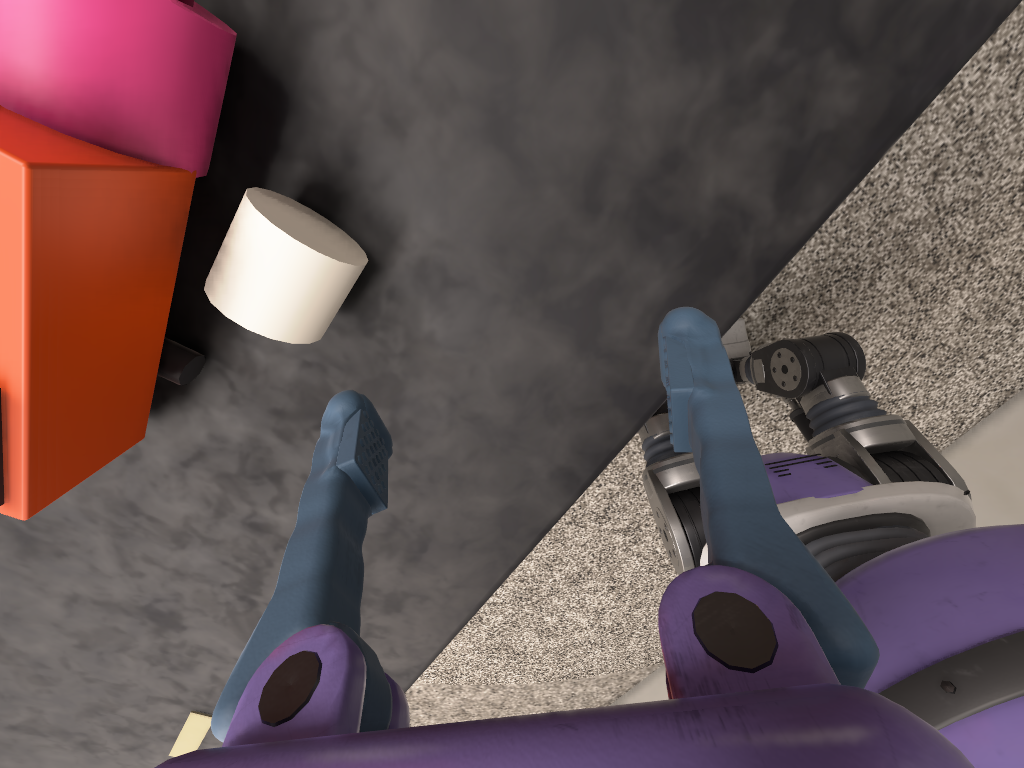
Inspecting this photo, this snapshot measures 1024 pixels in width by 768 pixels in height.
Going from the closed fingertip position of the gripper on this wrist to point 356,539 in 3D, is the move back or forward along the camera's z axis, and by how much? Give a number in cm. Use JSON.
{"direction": "back", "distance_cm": 3.7}

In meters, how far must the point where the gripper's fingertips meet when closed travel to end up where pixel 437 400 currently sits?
0.183

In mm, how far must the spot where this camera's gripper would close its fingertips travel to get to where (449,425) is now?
193

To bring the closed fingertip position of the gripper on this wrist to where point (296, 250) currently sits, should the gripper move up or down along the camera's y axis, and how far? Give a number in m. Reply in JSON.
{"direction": "up", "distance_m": 0.069}

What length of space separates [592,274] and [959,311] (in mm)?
1518

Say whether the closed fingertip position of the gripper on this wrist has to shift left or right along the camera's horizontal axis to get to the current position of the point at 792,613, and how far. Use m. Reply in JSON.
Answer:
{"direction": "right", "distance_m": 0.035}

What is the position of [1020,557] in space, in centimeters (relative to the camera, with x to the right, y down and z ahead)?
(43.4, 14.8, 32.1)

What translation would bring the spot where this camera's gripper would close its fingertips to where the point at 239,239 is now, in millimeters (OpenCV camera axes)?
(-141, -74, 58)

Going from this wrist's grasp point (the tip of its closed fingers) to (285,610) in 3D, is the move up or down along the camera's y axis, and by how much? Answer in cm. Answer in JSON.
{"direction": "down", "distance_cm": 4.3}

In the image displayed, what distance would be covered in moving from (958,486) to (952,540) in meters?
0.354

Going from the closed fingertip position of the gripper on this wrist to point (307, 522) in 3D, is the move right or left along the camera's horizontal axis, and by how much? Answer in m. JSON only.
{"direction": "left", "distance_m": 0.050}

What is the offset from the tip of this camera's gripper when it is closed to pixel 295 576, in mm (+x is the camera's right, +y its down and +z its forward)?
(-45, 40, -58)

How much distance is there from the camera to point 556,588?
157.3cm

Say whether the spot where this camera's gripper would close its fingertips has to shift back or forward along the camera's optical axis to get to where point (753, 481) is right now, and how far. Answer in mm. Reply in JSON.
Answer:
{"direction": "back", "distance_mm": 69}

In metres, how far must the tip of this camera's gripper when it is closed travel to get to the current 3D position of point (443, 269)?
0.159

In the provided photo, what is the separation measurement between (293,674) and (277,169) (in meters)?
0.276

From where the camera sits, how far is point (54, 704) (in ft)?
1.559

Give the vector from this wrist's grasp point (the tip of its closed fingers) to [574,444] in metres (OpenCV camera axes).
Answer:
(0.054, 0.053, 0.194)

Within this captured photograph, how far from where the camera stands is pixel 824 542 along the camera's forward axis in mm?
520

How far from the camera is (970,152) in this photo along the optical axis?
3.057 ft
